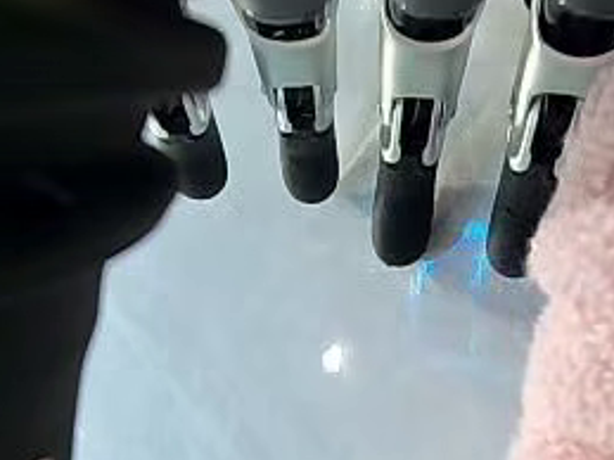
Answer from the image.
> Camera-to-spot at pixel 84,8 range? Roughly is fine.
6 cm.
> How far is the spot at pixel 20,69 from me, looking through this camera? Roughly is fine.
The spot at pixel 20,69 sits about 6 cm away.
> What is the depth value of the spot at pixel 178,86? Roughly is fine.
Roughly 7 cm from the viewpoint.
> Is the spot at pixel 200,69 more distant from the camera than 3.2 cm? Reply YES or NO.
YES
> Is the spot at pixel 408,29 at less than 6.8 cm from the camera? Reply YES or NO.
NO
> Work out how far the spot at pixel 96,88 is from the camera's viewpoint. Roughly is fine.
The depth is 6 cm.
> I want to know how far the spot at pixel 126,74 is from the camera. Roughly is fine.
Somewhere near 6 cm.
